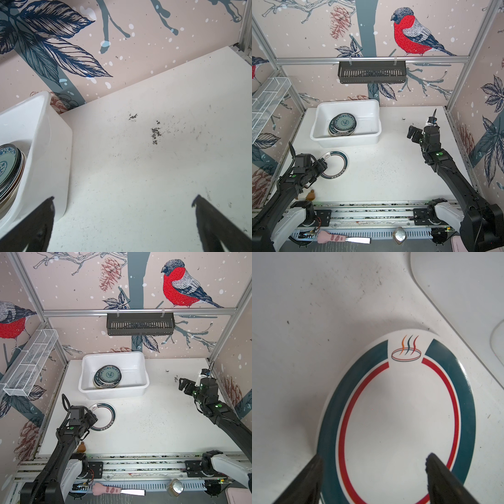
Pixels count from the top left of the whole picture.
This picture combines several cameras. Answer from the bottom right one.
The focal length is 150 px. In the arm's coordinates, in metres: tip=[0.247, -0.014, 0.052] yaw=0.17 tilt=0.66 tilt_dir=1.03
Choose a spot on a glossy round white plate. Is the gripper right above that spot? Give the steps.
Glossy round white plate: pixel (397, 429)
Going straight down, the gripper lands at: (351, 439)
Error right in the picture ~ 0.045 m
Error up in the picture ~ 0.002 m
Picture right, in the arm's axes = (cos(yaw), sin(yaw)) = (cos(0.17), sin(0.17)) = (0.986, 0.169)
Picture up, in the arm's axes = (-sin(yaw), cos(yaw)) = (-0.169, 0.986)
Move = error right * picture right + error up * picture up = 0.045 * (0.986, 0.169) + 0.002 * (-0.169, 0.986) = (0.044, 0.010) m
Goal = tip + move = (0.247, -0.014) + (0.044, 0.010) = (0.291, -0.004) m
Distance to move = sqrt(0.044**2 + 0.010**2) = 0.045 m
Lined up (within 0.02 m)? 0.045 >= 0.02, so no
